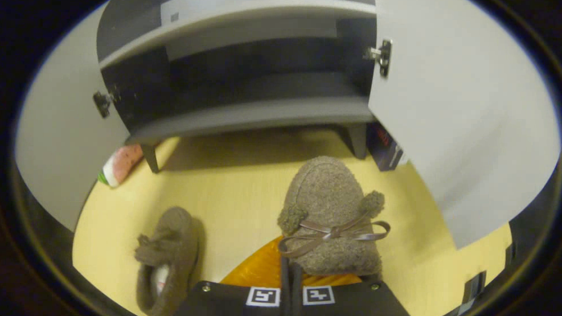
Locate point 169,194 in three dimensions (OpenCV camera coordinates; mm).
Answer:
(-220, 79, 305)

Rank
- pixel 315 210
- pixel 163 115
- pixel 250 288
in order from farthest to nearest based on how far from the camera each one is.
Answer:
pixel 163 115
pixel 315 210
pixel 250 288

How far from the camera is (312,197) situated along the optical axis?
140 mm

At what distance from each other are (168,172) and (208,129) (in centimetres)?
19.2

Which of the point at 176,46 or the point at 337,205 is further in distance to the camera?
the point at 176,46

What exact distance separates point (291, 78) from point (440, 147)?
1.217 ft

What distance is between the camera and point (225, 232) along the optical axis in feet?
0.795

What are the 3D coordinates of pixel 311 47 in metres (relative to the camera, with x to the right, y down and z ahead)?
(0.083, -0.367, 0.437)

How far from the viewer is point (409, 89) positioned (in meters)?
0.142

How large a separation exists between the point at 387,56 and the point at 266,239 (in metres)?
0.315

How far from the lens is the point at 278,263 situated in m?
0.097

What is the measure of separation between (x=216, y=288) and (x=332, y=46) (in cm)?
60.9

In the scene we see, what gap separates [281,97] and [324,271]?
0.292 metres

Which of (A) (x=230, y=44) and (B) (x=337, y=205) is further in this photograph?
(A) (x=230, y=44)

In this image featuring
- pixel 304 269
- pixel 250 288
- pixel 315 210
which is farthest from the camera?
pixel 315 210

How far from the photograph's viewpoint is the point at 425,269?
0.491 feet

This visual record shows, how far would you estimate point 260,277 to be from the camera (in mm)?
81

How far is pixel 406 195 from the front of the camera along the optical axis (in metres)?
0.251

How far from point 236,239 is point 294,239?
0.154 metres

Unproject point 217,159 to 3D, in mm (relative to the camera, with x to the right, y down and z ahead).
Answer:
(-134, 3, 366)

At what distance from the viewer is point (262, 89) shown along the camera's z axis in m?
0.345

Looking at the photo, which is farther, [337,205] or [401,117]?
[401,117]

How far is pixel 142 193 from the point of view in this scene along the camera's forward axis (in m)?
0.309
